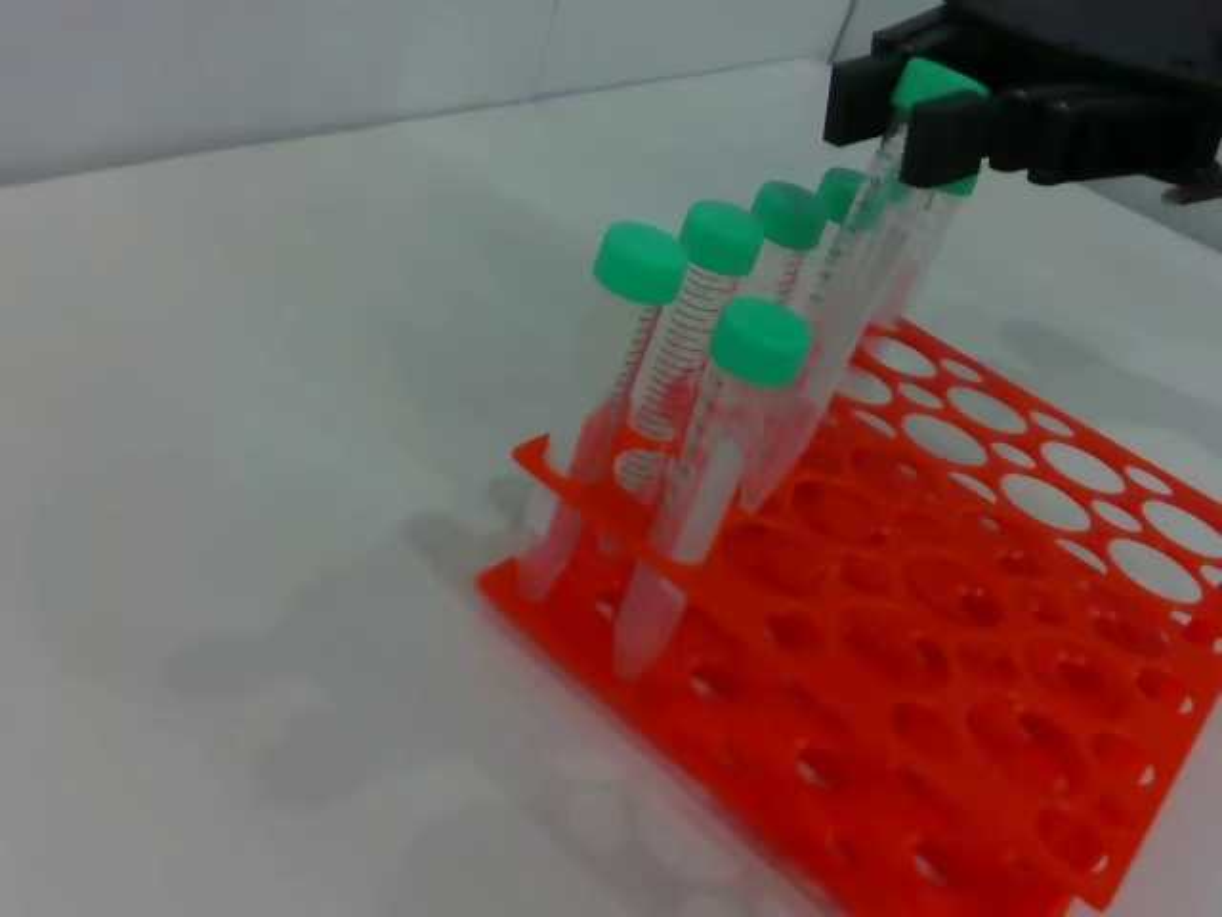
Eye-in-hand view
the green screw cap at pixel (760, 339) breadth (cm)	2
